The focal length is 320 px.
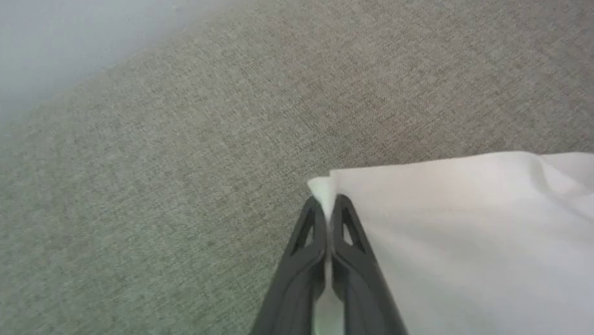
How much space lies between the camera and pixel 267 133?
13.6 cm

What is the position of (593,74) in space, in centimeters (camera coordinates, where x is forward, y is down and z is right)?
(12.7, -4.3, 13.7)

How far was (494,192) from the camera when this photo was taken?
0.354ft

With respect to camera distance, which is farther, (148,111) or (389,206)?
(148,111)

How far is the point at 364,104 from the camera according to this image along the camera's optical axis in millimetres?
135

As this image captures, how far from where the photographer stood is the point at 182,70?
0.160 m

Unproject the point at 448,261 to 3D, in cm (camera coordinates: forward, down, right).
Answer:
(10.3, 3.2, 5.1)

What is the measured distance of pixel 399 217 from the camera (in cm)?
11.2

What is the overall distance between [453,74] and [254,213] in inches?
4.17

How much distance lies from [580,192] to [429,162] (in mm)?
55

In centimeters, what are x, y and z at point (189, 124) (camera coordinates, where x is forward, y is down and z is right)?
(14.5, -1.9, -4.6)

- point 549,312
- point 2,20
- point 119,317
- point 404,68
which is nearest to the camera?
point 549,312

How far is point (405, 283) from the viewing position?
0.103 m

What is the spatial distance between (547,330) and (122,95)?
19.3 cm

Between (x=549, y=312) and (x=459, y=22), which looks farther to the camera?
(x=459, y=22)

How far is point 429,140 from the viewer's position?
0.407 feet

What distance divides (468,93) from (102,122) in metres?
0.163

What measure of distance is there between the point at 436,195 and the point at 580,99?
0.084m

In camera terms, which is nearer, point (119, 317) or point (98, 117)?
point (119, 317)

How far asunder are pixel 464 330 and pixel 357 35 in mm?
132

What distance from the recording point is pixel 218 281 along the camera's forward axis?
114 millimetres

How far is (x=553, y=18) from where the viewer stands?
14.3 centimetres

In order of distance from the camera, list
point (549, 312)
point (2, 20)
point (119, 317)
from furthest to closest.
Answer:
1. point (2, 20)
2. point (119, 317)
3. point (549, 312)
